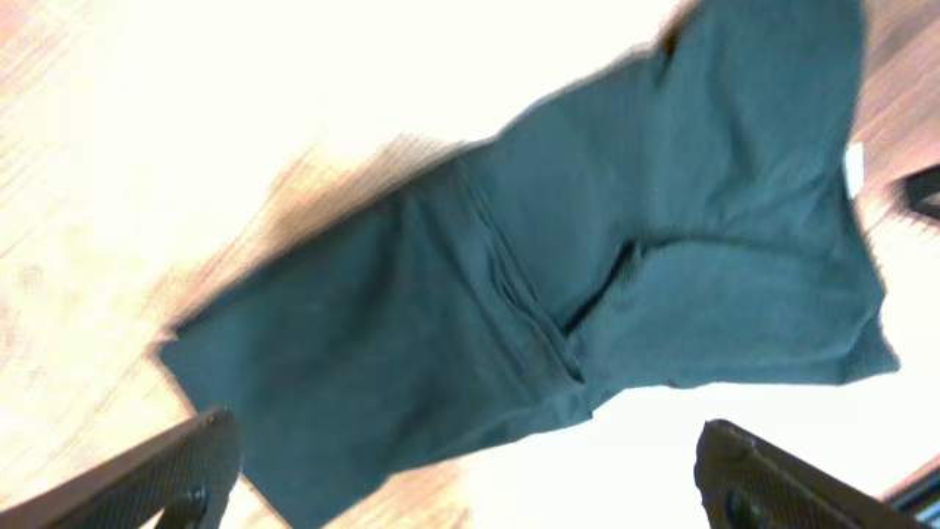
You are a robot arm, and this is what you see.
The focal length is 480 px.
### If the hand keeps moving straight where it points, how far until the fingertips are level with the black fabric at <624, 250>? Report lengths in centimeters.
Approx. 17.7 cm.

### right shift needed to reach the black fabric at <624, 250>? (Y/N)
Y.

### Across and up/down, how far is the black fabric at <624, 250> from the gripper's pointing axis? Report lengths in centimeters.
8.8 cm to the right / 3.9 cm down.

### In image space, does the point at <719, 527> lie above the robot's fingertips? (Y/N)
N.

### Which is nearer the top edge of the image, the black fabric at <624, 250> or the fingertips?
The black fabric at <624, 250>.

